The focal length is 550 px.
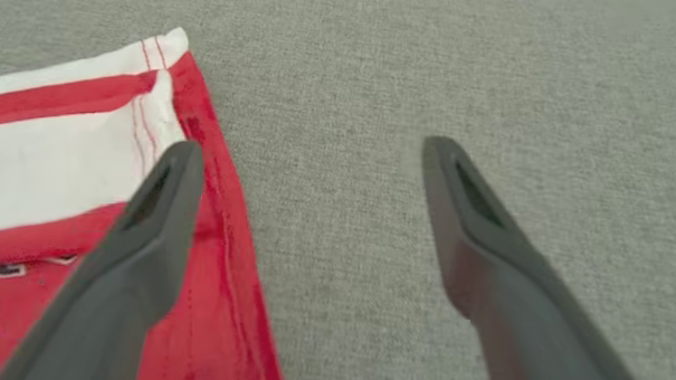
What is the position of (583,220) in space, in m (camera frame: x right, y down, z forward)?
(0.080, 0.009, 0.188)

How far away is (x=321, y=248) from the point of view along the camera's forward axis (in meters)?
0.169

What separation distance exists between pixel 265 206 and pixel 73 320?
108 mm

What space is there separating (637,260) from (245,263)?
122mm

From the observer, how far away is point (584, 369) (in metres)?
0.068

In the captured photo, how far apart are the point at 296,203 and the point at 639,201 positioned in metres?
0.116

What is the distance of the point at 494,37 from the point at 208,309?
170mm

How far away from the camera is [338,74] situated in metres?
0.212

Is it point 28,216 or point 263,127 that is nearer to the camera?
point 28,216

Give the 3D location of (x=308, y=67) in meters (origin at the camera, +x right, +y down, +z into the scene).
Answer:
(-0.011, -0.048, 0.212)

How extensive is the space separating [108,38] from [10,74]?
0.133 ft

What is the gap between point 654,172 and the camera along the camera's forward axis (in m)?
0.204

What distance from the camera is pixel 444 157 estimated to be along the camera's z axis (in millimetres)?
101

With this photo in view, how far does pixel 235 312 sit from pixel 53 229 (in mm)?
54

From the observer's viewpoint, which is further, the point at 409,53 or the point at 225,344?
the point at 409,53

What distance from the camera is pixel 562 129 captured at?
21.0 centimetres

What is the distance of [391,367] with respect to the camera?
155mm

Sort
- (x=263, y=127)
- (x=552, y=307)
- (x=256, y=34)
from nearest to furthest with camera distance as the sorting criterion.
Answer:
(x=552, y=307) → (x=263, y=127) → (x=256, y=34)

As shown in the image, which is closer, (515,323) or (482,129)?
(515,323)

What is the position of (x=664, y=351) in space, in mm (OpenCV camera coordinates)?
(92, 45, 168)

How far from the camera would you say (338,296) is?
162mm

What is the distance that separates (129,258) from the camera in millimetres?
77

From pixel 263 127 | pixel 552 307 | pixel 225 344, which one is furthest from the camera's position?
pixel 263 127
